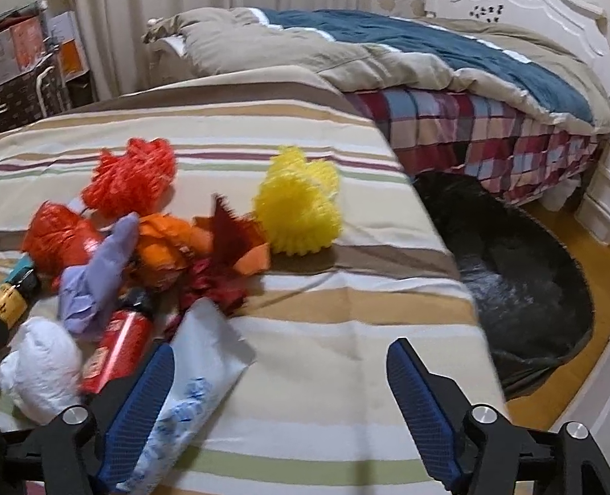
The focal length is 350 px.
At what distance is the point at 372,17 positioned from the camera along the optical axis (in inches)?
62.07

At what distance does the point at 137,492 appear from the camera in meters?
0.099

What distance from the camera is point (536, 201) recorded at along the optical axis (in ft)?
4.948

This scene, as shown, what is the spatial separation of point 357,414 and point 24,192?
0.358 m

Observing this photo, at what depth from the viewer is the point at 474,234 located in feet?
1.497

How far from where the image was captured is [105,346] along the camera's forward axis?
5.61 inches

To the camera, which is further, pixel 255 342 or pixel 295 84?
pixel 295 84

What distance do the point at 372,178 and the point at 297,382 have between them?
19.9 cm

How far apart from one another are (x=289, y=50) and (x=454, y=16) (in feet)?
7.324

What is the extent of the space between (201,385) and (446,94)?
2.368 ft

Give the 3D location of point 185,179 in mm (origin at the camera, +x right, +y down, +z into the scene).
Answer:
(-103, -60, 289)

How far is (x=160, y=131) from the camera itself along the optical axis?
0.363 meters

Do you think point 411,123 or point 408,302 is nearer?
point 408,302

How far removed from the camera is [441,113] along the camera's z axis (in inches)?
25.25

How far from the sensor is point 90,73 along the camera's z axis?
58.03 inches

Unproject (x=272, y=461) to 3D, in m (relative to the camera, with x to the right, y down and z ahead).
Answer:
(-0.013, 0.092, 0.130)

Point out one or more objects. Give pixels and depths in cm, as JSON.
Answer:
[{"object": "dark rug", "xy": [520, 273], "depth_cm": 41.4}, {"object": "foil packet", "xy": [196, 371], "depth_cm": 13.5}, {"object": "bed", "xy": [451, 59], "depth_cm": 64.4}, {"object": "yellow bottle", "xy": [1, 307], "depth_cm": 15.0}]
